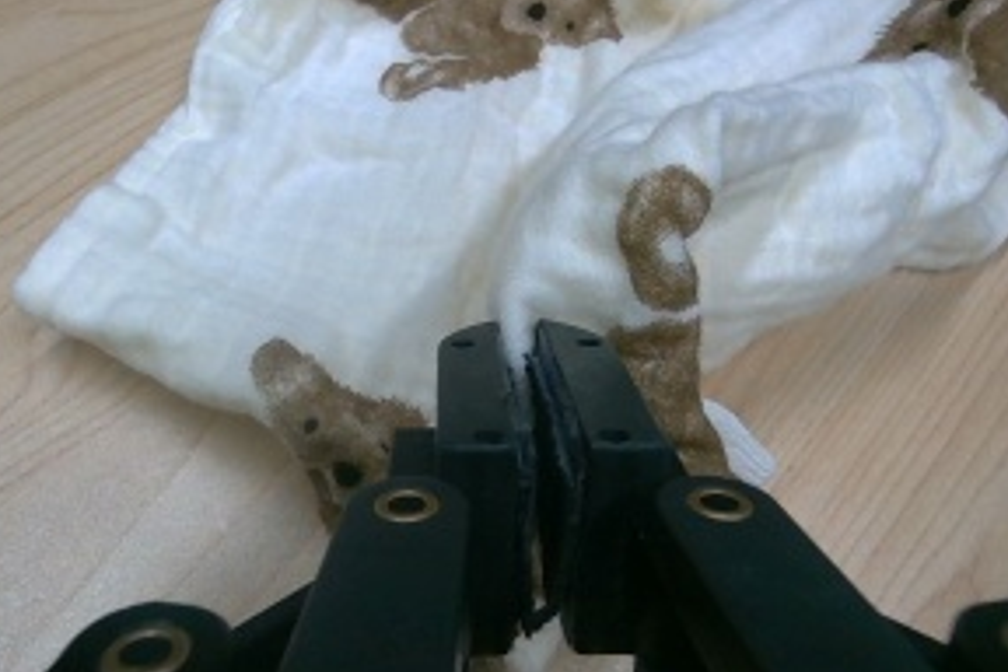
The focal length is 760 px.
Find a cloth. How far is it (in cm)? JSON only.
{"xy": [638, 159], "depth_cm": 11.6}
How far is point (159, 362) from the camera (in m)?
0.13
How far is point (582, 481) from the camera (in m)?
0.08
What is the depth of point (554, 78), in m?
0.20
